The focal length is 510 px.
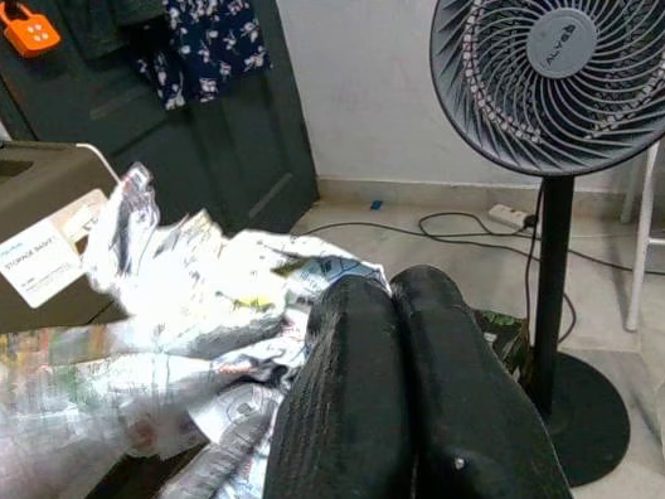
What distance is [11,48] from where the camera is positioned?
804 millimetres

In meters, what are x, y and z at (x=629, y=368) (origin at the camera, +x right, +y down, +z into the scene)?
(0.550, 0.221, 0.924)

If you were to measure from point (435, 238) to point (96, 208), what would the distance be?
1.05 metres

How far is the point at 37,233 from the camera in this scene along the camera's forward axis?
1.211ft

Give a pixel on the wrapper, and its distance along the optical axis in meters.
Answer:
(175, 339), 0.103 meters

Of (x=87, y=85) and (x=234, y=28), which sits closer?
(x=87, y=85)

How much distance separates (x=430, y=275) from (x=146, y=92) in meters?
1.06

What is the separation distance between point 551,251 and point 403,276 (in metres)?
0.67

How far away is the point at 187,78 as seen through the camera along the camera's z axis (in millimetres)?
1019

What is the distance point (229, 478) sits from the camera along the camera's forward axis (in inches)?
3.97

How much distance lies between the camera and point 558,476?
5.9cm

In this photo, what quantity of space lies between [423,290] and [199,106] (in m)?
1.16

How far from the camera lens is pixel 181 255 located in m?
0.12

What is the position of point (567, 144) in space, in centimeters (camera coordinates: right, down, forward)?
(23.4, -10.4, 50.3)

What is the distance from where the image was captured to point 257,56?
118.6 cm

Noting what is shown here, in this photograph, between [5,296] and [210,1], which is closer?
[5,296]

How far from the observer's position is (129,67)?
990 mm

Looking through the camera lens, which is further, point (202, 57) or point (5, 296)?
point (202, 57)
